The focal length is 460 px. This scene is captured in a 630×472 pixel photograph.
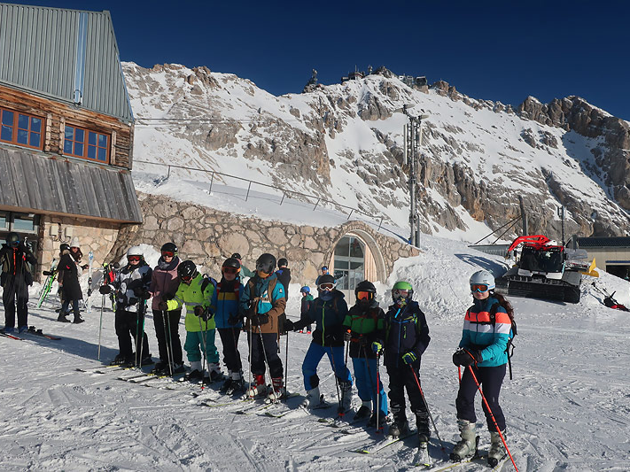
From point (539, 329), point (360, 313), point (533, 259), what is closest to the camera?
point (360, 313)

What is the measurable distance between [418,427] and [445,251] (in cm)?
1726

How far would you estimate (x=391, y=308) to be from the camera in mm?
4182

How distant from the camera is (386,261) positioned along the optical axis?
17.9m

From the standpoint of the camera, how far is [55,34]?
14.8 meters

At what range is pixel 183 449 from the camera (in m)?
3.71

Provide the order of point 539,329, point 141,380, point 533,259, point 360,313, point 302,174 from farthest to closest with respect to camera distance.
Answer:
1. point 302,174
2. point 533,259
3. point 539,329
4. point 141,380
5. point 360,313

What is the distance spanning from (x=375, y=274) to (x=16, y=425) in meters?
14.7

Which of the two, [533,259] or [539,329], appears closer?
[539,329]

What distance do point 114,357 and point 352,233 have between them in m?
11.5

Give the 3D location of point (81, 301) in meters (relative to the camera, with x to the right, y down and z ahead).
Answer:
(-6.22, 1.75, 12.49)

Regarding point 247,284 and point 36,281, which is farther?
point 36,281

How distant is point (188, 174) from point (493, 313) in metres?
51.8

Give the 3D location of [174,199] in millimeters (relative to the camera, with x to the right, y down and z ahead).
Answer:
(-4699, -1213, 15528)

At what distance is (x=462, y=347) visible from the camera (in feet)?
12.4

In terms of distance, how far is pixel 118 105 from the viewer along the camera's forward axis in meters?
15.9

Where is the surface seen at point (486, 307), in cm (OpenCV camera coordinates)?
(138, 58, 369)

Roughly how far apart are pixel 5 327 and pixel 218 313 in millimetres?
5067

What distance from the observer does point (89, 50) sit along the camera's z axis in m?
15.5

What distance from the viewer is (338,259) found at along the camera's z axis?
678 inches

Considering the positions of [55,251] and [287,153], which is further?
[287,153]

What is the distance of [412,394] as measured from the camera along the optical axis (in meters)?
4.02

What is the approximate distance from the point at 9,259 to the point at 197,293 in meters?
4.55
